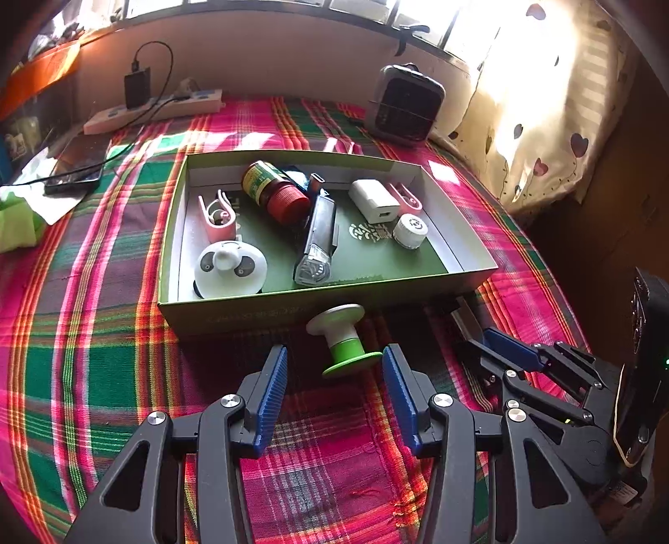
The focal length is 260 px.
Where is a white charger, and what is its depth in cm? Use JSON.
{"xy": [372, 199], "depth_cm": 21.0}
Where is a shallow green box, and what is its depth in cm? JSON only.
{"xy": [451, 265], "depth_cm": 22.2}
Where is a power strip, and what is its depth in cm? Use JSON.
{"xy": [205, 97], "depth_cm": 29.1}
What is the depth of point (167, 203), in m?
0.179
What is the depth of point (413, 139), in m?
0.367
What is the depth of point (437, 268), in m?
0.213
